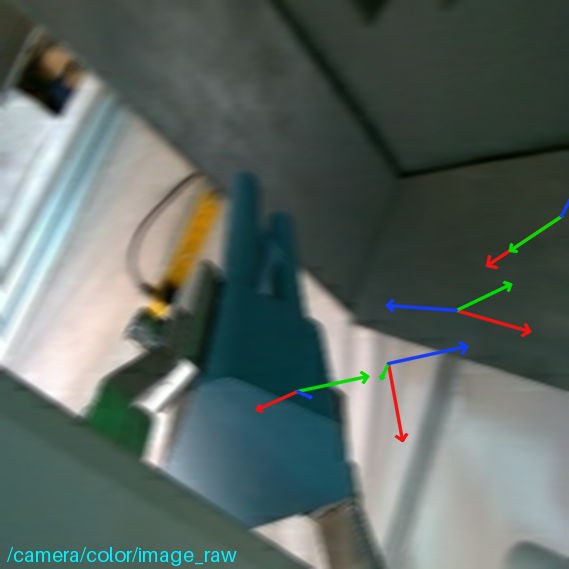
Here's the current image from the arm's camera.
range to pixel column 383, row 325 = 61.7 centimeters
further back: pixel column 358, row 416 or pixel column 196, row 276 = Pixel column 358, row 416
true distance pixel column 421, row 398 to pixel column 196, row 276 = 93.6 centimeters
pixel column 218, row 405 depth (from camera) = 11.3 centimeters
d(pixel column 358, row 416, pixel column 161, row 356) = 80.5 centimeters
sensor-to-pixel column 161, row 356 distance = 10.3 centimeters
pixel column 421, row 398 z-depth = 94.9 centimeters
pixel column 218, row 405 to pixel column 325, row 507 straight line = 5.0 centimeters
